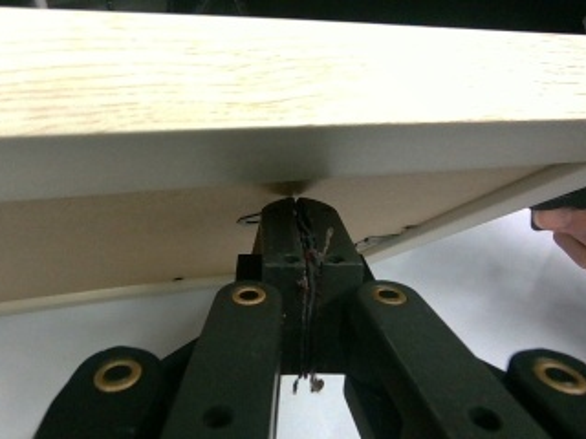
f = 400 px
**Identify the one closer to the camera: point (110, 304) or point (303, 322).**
point (303, 322)

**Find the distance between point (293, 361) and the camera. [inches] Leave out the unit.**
3.3

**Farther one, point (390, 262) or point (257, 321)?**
point (390, 262)

